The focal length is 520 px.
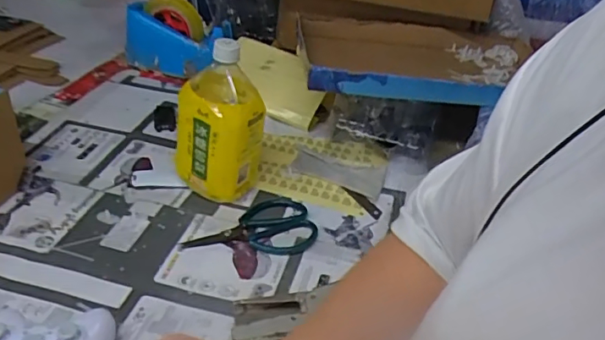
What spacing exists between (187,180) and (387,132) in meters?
0.29

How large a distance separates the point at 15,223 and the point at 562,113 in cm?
60.8

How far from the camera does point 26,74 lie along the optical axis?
927mm

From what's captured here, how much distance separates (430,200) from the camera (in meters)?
0.35

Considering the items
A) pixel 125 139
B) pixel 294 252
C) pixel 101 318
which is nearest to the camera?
pixel 101 318

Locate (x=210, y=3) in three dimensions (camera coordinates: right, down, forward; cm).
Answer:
(-18.5, -33.3, 104.4)

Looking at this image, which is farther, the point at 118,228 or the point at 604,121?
the point at 118,228

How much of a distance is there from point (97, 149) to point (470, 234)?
2.010 feet

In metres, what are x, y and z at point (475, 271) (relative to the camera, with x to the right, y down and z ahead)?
(0.069, 0.041, 0.208)

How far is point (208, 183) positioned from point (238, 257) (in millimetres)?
106

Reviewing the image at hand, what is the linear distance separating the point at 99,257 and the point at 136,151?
210 mm

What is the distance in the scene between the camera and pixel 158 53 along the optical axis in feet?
3.10

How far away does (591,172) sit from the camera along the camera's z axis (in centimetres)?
19.2

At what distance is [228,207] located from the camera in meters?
0.66

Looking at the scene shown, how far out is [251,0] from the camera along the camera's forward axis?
3.314ft

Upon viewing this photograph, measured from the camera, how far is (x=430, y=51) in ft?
2.84

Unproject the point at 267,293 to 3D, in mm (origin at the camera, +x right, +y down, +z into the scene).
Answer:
(-37, 133, 561)

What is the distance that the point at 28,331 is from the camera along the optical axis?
1.481ft

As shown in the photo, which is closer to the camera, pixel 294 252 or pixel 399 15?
pixel 294 252

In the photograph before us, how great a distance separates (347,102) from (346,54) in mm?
129

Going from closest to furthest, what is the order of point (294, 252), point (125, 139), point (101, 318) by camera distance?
1. point (101, 318)
2. point (294, 252)
3. point (125, 139)

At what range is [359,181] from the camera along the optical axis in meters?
0.71

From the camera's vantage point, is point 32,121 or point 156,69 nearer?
point 32,121
